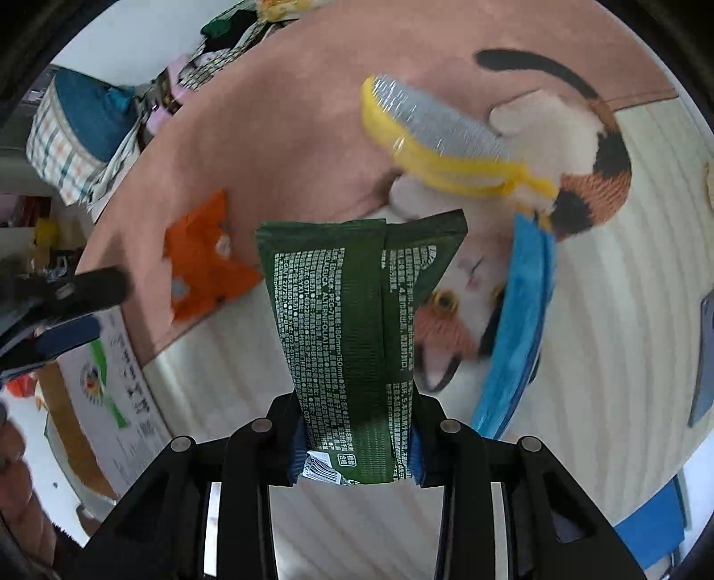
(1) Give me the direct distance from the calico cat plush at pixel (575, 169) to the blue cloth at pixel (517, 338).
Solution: 0.13 m
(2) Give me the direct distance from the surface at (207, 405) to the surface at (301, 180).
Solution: 0.23 m
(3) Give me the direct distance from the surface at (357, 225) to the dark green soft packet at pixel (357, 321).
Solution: 0.03 m
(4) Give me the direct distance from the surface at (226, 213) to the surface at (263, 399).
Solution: 0.16 m
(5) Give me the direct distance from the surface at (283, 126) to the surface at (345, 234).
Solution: 0.17 m
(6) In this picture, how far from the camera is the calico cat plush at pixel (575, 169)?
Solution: 0.13 m
